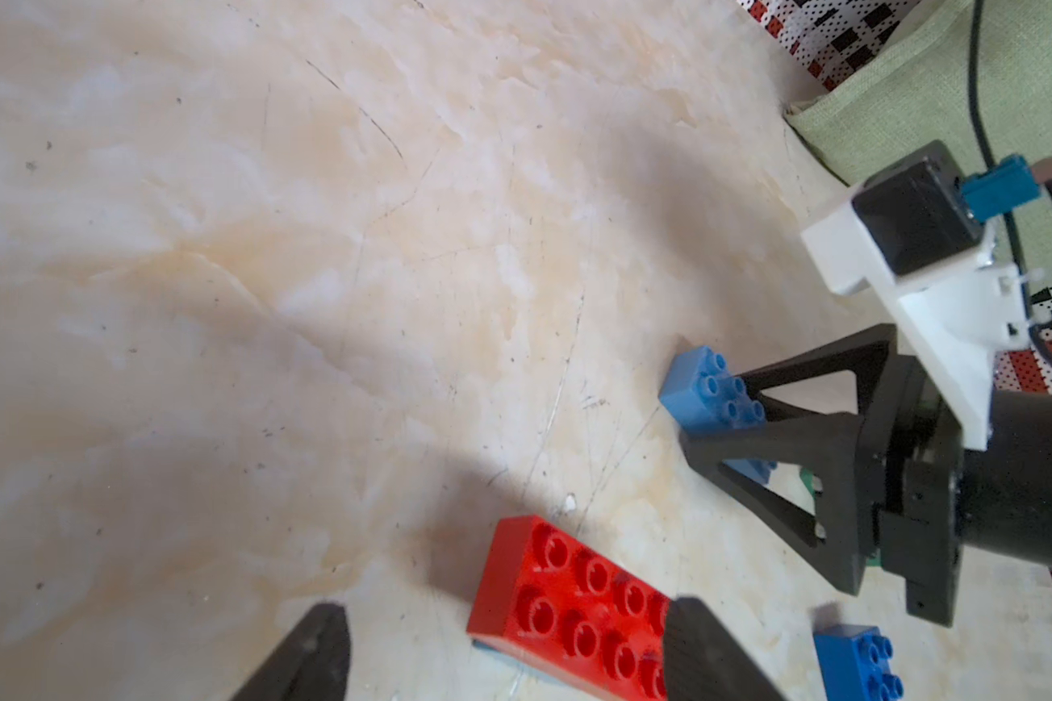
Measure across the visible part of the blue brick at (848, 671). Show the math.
Real size: about 3.1 cm
Opposite edges: (823, 677), (888, 662)
Apparent size = sqrt((888 - 823)^2 + (677 - 662)^2) = 67 px
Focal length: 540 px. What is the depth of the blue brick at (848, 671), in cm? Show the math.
Distance from the camera = focal length * real size / apparent size = 540 * 3.1 / 67 = 25.0 cm
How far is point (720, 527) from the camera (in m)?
0.262
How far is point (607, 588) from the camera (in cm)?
16.1
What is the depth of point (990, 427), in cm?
19.4
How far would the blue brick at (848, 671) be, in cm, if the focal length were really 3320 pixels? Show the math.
Distance from the camera = focal length * real size / apparent size = 3320 * 3.1 / 67 = 153.6 cm
